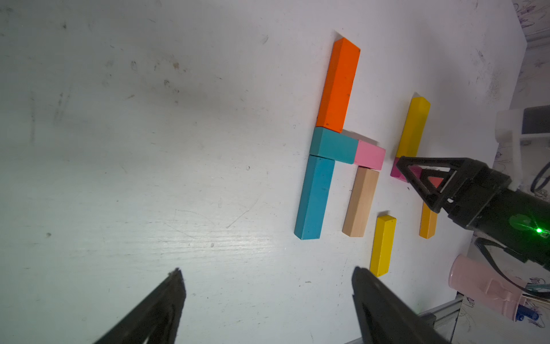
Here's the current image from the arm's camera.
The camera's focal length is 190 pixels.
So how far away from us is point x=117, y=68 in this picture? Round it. From the lens, point x=117, y=68 is about 13 cm away.
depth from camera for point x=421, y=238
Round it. Point x=421, y=238 lies at roughly 39 cm from the camera.
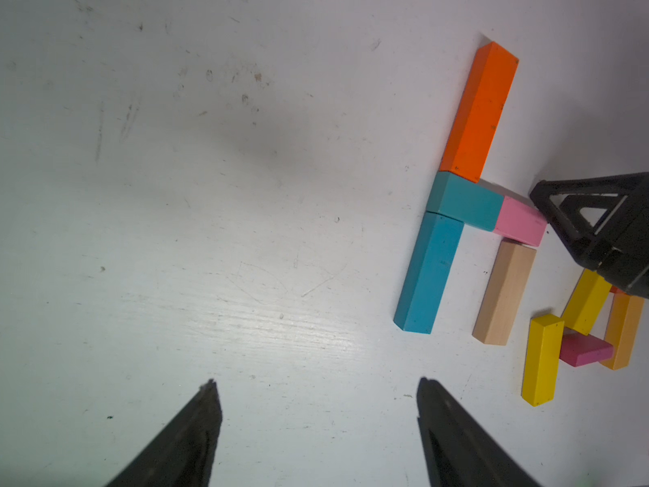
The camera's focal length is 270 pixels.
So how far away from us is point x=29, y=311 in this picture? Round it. From the lens, point x=29, y=311 is about 15 cm away.
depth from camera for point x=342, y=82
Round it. Point x=342, y=82 lies at roughly 18 cm from the camera.
